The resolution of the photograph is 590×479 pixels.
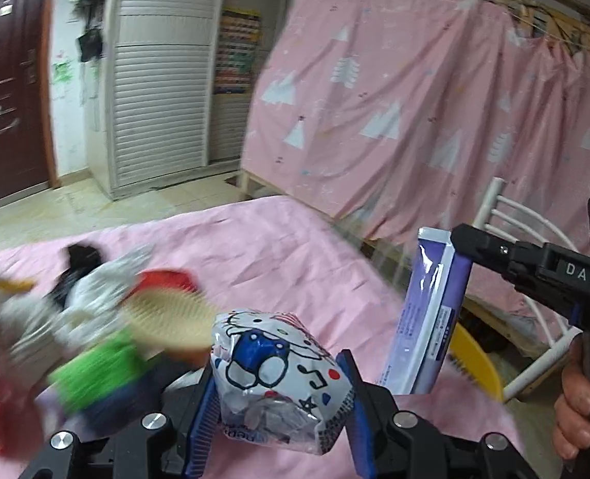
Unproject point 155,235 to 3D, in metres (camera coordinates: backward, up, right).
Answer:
(-0.313, 0.008, -0.148)

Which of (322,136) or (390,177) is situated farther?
(322,136)

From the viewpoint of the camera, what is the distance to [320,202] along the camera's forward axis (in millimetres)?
1571

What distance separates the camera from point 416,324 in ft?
0.604

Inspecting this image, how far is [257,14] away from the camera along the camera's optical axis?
193.7 cm

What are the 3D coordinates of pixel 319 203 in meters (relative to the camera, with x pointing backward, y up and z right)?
(-1.578, 0.183, 0.121)

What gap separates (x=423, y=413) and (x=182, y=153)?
2.225 m

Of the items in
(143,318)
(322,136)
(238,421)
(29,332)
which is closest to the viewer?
(238,421)

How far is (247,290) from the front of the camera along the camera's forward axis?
272 millimetres

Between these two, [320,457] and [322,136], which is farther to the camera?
[322,136]

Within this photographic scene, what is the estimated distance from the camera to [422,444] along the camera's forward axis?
61 millimetres

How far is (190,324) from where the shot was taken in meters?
0.202

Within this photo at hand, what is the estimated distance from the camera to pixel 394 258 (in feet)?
4.456

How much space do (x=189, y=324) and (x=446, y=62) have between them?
4.634ft

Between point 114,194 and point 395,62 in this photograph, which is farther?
point 114,194

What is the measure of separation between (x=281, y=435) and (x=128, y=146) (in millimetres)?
2076

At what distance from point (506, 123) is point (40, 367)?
1473 mm

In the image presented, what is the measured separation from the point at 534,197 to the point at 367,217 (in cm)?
76.9

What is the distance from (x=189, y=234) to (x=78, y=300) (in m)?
0.163

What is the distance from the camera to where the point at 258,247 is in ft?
1.050

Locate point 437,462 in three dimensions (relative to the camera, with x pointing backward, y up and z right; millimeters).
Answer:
(-54, -50, 34)

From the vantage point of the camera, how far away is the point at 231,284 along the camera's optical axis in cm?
27.4

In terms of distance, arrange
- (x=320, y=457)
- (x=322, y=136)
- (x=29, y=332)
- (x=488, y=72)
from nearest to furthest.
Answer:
(x=29, y=332) < (x=320, y=457) < (x=488, y=72) < (x=322, y=136)
